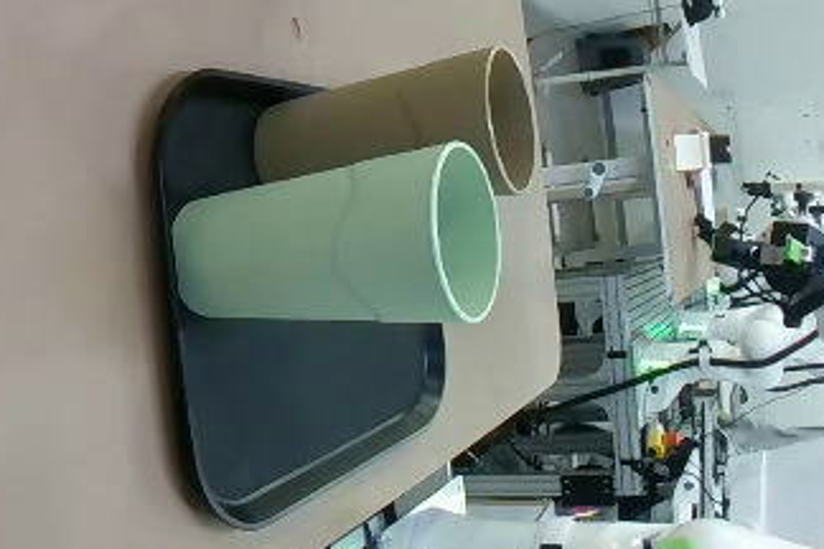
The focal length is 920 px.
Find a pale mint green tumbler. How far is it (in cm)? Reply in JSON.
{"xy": [385, 240], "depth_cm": 40.9}
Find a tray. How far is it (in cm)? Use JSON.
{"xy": [288, 405], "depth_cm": 57.2}
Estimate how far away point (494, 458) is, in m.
2.85
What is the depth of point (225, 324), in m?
0.52
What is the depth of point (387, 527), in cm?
98.7
